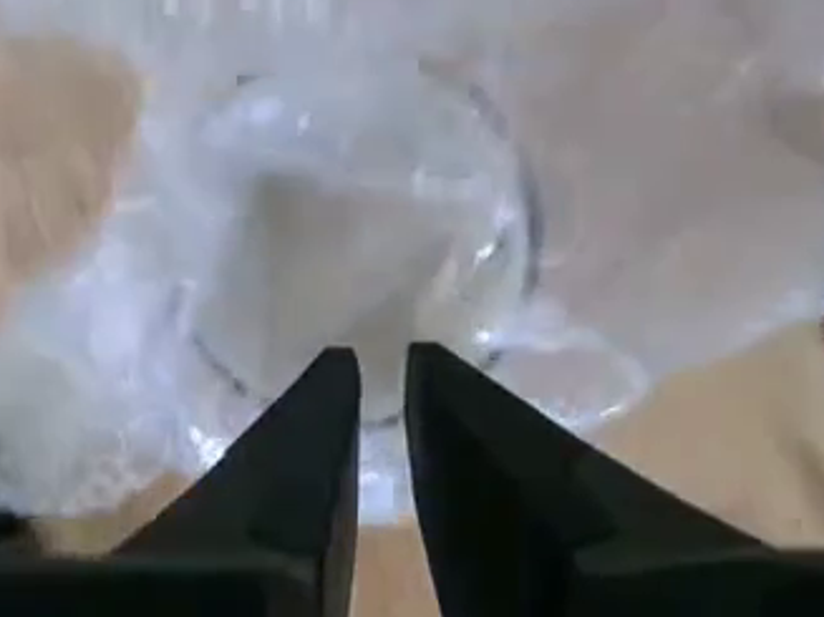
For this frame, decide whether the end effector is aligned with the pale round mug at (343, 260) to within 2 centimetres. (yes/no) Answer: no
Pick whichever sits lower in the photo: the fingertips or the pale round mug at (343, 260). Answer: the fingertips
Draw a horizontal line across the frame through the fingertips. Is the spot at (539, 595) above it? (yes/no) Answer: no
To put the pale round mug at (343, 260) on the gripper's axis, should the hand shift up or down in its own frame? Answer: down
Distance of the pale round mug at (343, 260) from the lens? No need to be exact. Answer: approx. 27 centimetres
